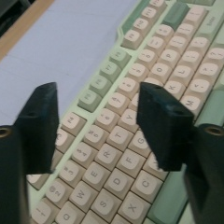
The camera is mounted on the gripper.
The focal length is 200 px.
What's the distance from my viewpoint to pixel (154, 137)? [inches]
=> Pixel (154, 137) sits about 3.9 inches away.
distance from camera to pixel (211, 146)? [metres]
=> That's 0.074 metres.
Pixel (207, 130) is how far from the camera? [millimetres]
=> The camera is 84 millimetres from pixel (207, 130).
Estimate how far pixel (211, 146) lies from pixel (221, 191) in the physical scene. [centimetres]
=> That's roughly 1.8 centimetres.
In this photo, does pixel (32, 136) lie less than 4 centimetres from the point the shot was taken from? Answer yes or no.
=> No
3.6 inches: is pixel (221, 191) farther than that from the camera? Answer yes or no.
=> No
